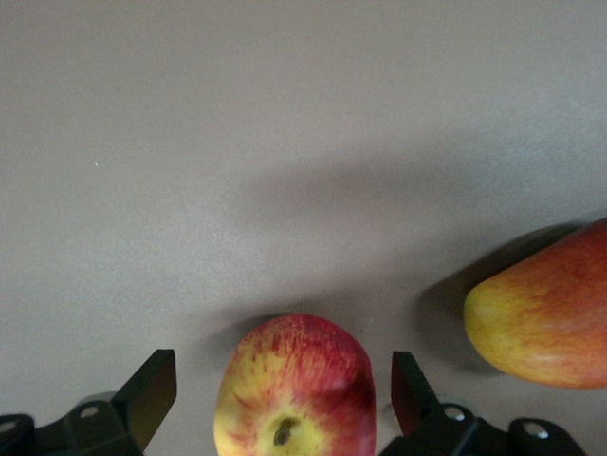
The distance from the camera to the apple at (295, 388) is 13.8 centimetres.
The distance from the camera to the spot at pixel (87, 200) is 20.3 centimetres.
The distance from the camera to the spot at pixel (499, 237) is 19.5 centimetres.
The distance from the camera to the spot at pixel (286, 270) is 20.0 centimetres.
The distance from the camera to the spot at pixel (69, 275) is 20.4 centimetres.
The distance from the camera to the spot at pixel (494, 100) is 19.3 centimetres.
